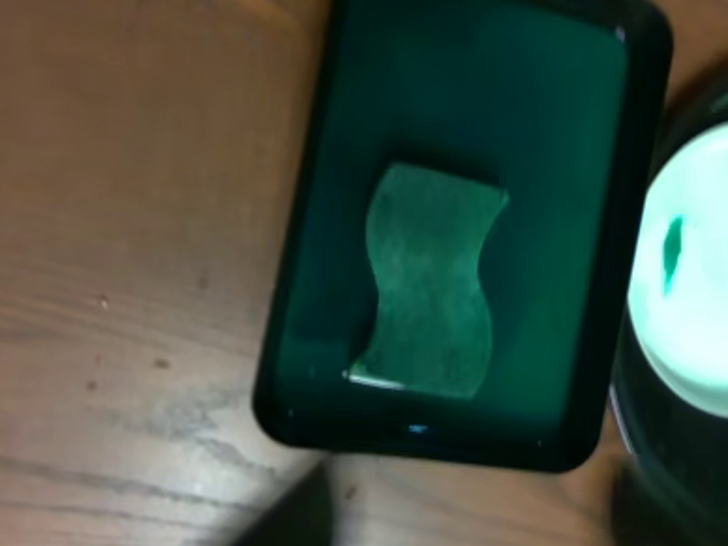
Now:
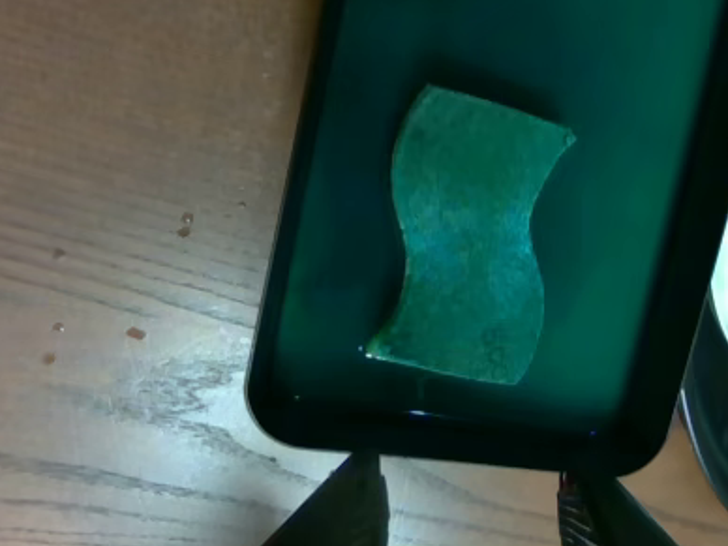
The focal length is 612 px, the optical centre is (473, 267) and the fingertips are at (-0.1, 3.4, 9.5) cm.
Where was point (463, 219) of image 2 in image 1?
[423, 264]
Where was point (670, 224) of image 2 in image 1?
[595, 265]
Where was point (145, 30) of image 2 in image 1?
[173, 129]
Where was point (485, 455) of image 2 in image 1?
[450, 456]
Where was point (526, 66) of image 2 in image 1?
[471, 144]
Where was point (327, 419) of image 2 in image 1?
[317, 425]
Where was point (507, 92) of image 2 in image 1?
[456, 165]
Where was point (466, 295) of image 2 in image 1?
[427, 325]
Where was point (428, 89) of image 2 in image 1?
[393, 164]
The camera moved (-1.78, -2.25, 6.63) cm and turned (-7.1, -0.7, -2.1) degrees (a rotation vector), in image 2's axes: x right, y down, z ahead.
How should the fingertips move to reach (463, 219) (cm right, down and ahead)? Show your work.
Match in image 1: (423, 264)
Lens distortion: small
Corrected for the turn = (423, 264) rotated by (7.1, 0.7, 2.1) degrees = (432, 186)
Shift in y = 186 - 219 = -33 px
Pixels from centre = 186 - 267 = -81 px
Depth = (focal length × move down - pixels from centre × move ahead) / shift = (612 × (-2.25) - (-81) × 6.63) / (-33) = (-1377 - (-537.03)) / (-33) = -839.97 / (-33) = 25.5 cm
Right of the camera = (x - centre x) × depth / focal length = (463 - 473) × 25.5 / 612 = -0.4 cm
Down from the camera = (y - centre y) × depth / focal length = (219 - 267) × 25.5 / 612 = -2.0 cm
From the fingertips = (right, down, depth) - fingertips = (-0.4, -2.0, 25.5) - (-0.1, 3.4, 9.5) = (-0.3, -5.4, 16.0) cm
If I closed now, would that point be between the fingertips? no
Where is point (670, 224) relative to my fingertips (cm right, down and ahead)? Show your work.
Match in image 1: (595, 265)
Lens distortion: small
Corrected for the turn = (595, 265) rotated by (7.1, 0.7, 2.1) degrees = (605, 193)
Shift in x = 605 - 670 = -65 px
Pixels from centre = 605 - 473 = 132 px
Depth = (focal length × move right - pixels from centre × move ahead) / shift = (612 × (-1.78) - 132 × 6.63) / (-65) = (-1089.36 - 875.16) / (-65) = -1964.52 / (-65) = 30.2 cm
Right of the camera = (x - centre x) × depth / focal length = (670 - 473) × 30.2 / 612 = 9.7 cm
Down from the camera = (y - centre y) × depth / focal length = (224 - 267) × 30.2 / 612 = -2.1 cm
From the fingertips = (right, down, depth) - fingertips = (9.7, -2.1, 30.2) - (-0.1, 3.4, 9.5) = (9.8, -5.5, 20.7) cm
If I closed now, would that point be between the fingertips? no
